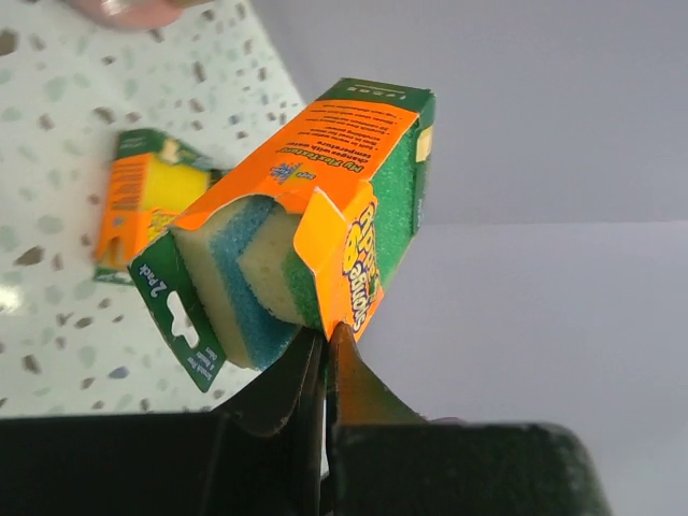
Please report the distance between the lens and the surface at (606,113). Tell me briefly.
0.626 metres.
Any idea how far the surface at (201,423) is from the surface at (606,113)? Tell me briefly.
approx 0.752 metres
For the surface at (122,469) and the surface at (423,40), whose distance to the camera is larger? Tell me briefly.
The surface at (423,40), I'd say.
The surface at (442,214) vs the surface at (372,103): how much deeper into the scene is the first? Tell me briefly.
Around 0.797 metres, I think.
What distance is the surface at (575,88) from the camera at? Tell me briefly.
It's about 0.596 metres away.
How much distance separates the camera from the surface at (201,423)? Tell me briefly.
About 0.034 metres from the camera.
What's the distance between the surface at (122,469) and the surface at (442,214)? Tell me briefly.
Straight line: 0.969 metres.
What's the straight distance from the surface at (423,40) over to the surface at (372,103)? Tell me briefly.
They're about 0.469 metres apart.
